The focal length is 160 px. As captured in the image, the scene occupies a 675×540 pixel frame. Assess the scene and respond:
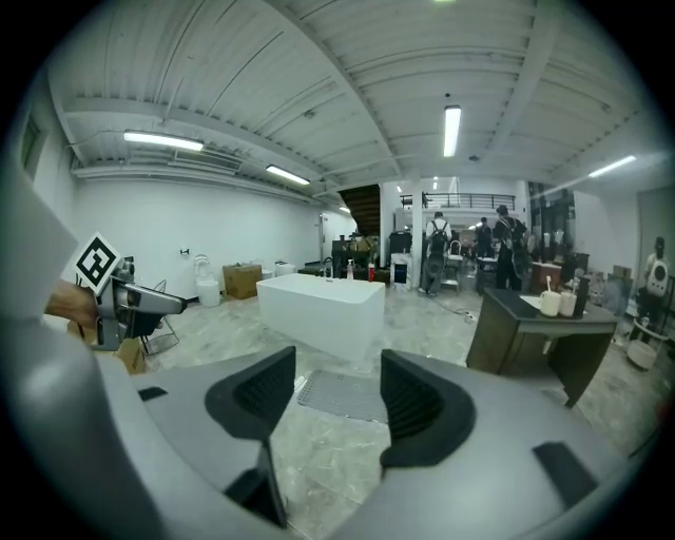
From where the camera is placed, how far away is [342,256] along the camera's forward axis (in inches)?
167.46

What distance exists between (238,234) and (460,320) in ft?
15.54

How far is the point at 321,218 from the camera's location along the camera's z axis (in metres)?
6.03

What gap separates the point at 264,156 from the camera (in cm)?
262.9

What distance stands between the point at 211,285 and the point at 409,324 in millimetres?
3329

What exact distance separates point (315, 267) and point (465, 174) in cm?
513.8

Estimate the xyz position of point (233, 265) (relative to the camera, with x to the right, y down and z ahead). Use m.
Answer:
(-2.387, -0.172, 3.192)

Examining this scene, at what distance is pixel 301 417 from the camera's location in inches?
30.34

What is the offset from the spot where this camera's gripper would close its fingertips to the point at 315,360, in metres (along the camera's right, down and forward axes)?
(-0.209, 0.742, 1.226)

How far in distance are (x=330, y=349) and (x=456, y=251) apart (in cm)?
331.6

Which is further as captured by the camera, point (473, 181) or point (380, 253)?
point (473, 181)

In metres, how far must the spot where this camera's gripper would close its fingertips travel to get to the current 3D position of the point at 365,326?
1.31

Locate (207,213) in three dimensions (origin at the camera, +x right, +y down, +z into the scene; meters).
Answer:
(-2.875, -1.290, 2.747)

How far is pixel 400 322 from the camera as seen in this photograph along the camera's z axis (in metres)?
2.00

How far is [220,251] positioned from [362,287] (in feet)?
11.00

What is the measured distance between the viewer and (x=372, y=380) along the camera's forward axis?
1.08 meters

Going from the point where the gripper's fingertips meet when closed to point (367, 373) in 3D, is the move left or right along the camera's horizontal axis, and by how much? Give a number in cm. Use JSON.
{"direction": "right", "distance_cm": 23.3}

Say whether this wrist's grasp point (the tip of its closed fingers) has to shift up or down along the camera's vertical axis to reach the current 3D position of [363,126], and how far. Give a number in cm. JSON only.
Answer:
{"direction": "up", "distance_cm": 235.2}

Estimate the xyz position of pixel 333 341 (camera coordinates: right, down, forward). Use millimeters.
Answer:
(-53, 621, 1376)

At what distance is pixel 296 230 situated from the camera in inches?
200.99

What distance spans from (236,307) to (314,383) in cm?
220.2

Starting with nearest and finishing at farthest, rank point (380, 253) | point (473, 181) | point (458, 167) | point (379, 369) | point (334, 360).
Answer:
point (379, 369)
point (334, 360)
point (458, 167)
point (380, 253)
point (473, 181)

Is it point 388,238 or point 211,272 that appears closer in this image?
point 211,272

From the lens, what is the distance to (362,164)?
2.87 metres

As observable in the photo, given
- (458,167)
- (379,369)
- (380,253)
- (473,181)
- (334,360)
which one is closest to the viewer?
(379,369)

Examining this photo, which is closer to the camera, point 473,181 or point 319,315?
point 319,315

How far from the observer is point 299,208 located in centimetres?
507.7
